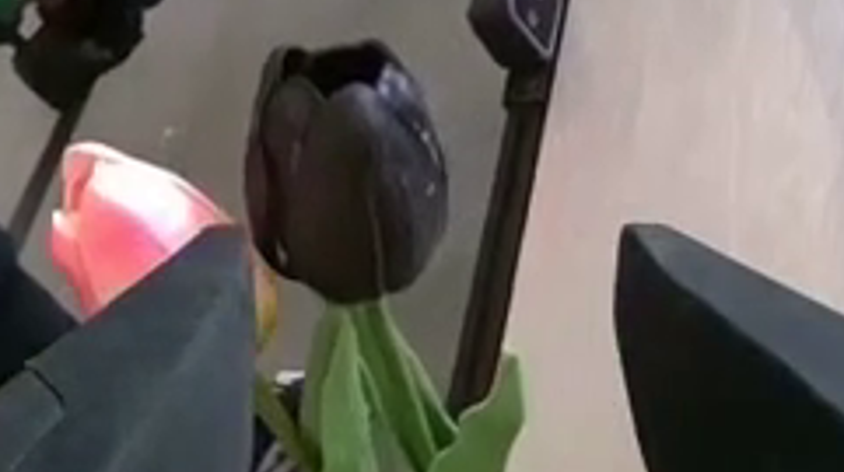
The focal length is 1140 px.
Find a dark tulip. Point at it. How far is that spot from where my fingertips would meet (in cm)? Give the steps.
Where the fingertips would meet: pixel (465, 270), depth ≈ 10.9 cm
Dark tulip: pixel (341, 169), depth ≈ 18.2 cm
Ahead = object depth - fingertip depth = 18.2 - 10.9 = 7.3 cm
Right of the fingertips ≈ -1.3 cm
Down from the fingertips ≈ -0.4 cm
Total distance = √(ahead² + right² + down²) = √(7.3² + (-1.3)² + (-0.4)²) = 7.4 cm
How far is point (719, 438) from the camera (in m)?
0.084
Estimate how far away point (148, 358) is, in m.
0.075
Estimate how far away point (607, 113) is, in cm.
56.7
